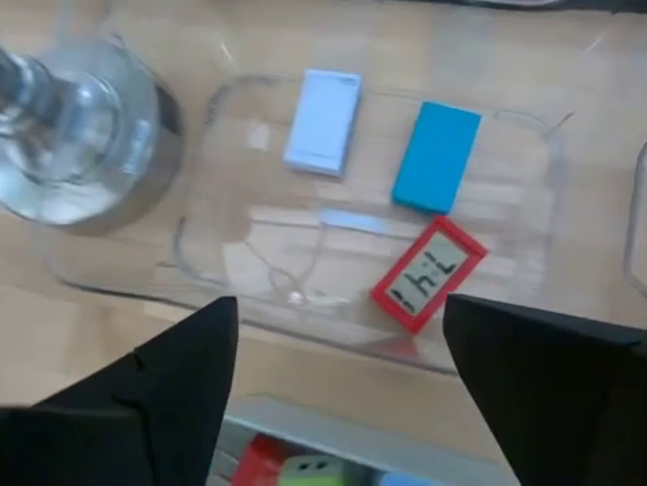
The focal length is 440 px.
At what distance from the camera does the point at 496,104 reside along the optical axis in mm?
276

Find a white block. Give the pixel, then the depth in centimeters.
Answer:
[324,122], 26.7 centimeters

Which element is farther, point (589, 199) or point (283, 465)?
point (589, 199)

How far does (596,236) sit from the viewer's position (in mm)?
257

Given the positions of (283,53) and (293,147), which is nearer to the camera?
(293,147)

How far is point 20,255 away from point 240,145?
175 mm

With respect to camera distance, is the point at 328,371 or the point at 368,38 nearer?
the point at 328,371

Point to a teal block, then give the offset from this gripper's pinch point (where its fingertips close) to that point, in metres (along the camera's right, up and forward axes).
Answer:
[438, 157], offset (0.060, 0.068, 0.145)

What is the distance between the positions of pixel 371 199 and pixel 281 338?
103 mm

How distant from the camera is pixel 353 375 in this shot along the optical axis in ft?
0.852

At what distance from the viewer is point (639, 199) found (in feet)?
0.846

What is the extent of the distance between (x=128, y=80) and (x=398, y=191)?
182 millimetres

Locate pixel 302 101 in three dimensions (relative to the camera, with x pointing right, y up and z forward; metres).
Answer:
(-0.013, 0.088, 0.271)

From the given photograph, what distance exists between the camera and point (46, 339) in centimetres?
28.5

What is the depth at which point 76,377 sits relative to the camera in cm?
27.9

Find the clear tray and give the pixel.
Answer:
(523, 161)

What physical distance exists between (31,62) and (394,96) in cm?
21.1

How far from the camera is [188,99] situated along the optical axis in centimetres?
30.3

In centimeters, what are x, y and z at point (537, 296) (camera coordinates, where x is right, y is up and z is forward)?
(12.3, -3.1, 25.6)

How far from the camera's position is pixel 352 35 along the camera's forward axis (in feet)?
0.971
